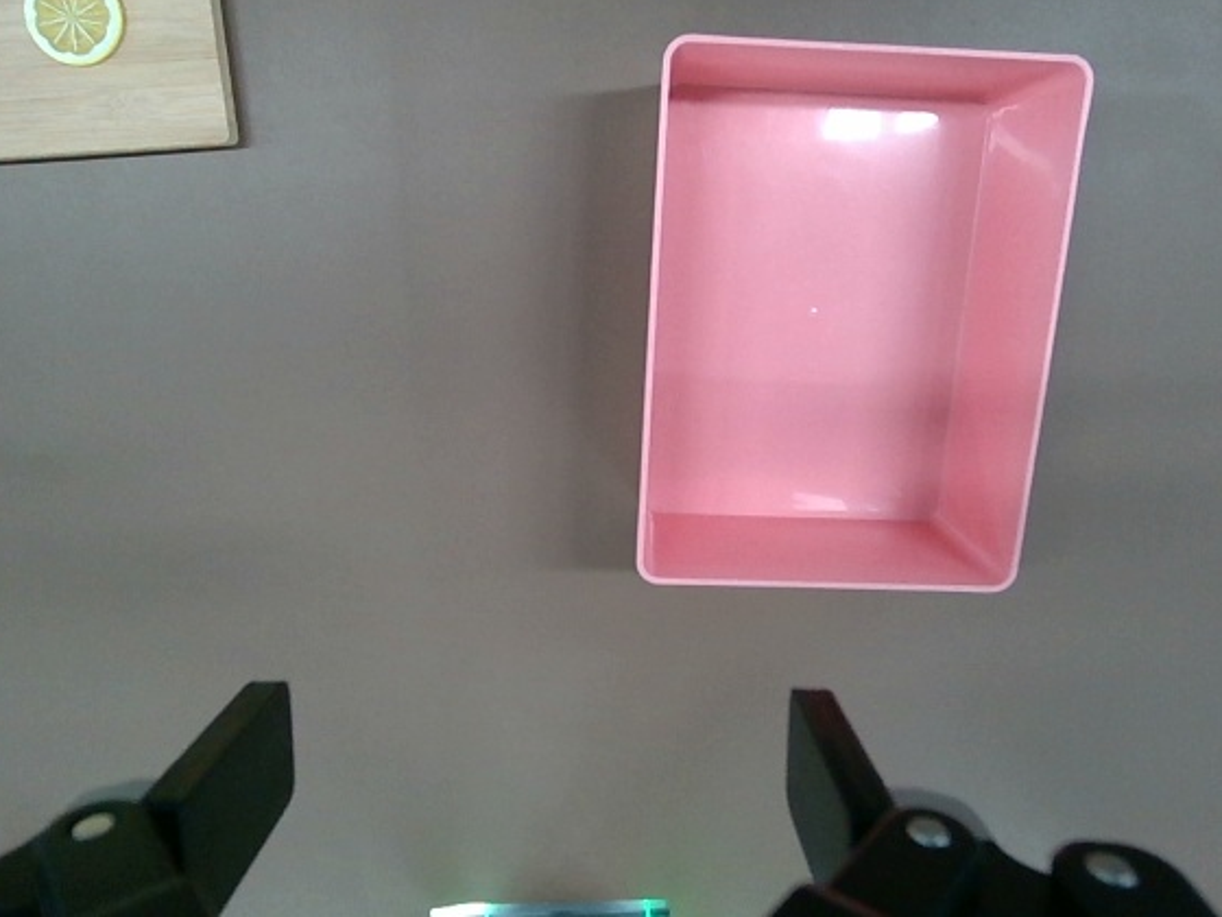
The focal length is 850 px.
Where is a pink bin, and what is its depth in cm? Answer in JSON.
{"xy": [867, 201], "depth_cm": 57.9}
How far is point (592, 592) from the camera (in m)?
0.634
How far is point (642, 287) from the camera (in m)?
0.587
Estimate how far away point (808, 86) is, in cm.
54.9
